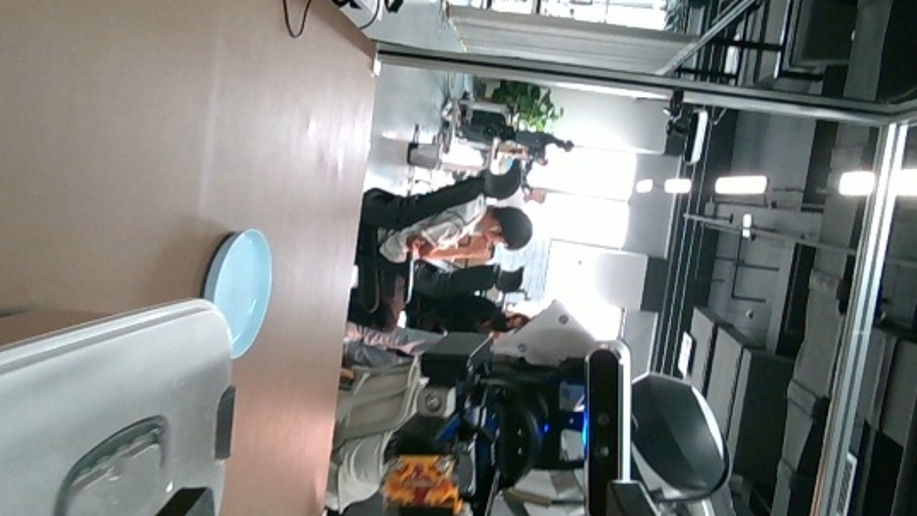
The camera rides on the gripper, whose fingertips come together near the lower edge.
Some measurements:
Camera view: the box at (58, 414) left or right of the gripper? -> left
fingertips to the box at (58, 414), forward component along the gripper's axis only? Answer in millimetres. -> 209 mm
